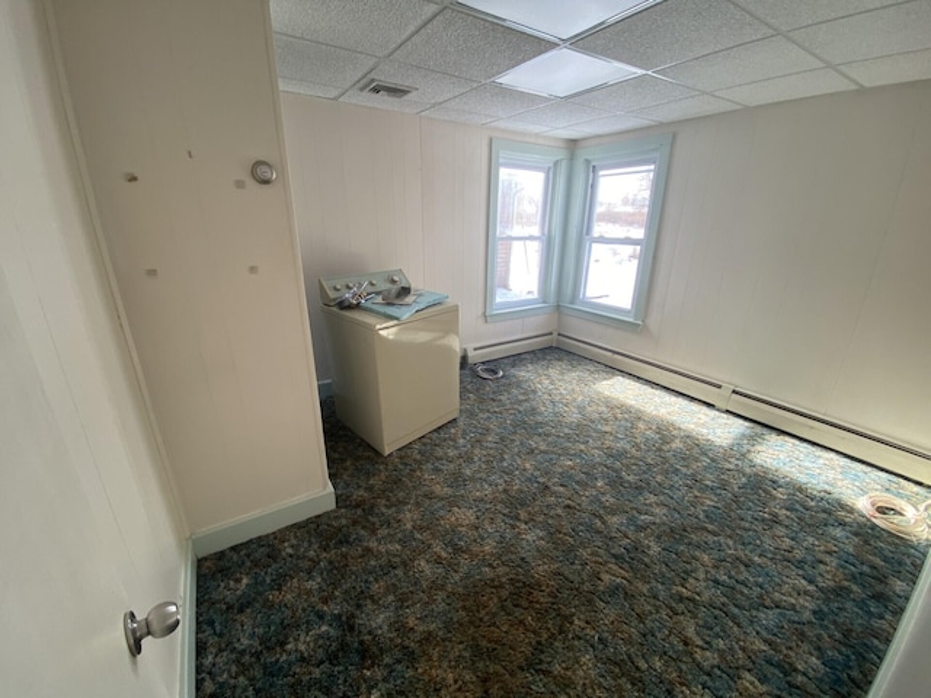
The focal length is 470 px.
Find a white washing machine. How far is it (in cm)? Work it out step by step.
Location: (392, 358)
Edge pixels: (365, 274), (415, 438)
Size in the image = sqrt((415 - 365)^2 + (438 - 274)^2) = 171 px
Real size ≈ 98.9 cm
Distance = focal length * real size / size in the image = 470 * 98.9 / 171 = 271.8 cm
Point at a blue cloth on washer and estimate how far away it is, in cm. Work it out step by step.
Location: (405, 309)
Edge pixels: (360, 307), (448, 297)
Size in the image = sqrt((448 - 360)^2 + (307 - 297)^2) = 89 px
Real size ≈ 51.6 cm
Distance = focal length * real size / size in the image = 470 * 51.6 / 89 = 272.5 cm
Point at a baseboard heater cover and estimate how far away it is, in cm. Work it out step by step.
Location: (765, 410)
Edge pixels: (559, 338), (928, 468)
Size in the image = sqrt((928 - 559)^2 + (468 - 338)^2) = 391 px
Real size ≈ 243.0 cm
Distance = focal length * real size / size in the image = 470 * 243.0 / 391 = 292.1 cm
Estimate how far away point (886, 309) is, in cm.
253.9
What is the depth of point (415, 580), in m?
1.94
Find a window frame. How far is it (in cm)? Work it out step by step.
Location: (586, 217)
Edge pixels: (592, 319), (627, 140)
Size in the image = sqrt((627 - 592)^2 + (319 - 140)^2) = 182 px
Real size ≈ 154.2 cm
Distance = focal length * real size / size in the image = 470 * 154.2 / 182 = 398.2 cm
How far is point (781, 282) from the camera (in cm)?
288.9
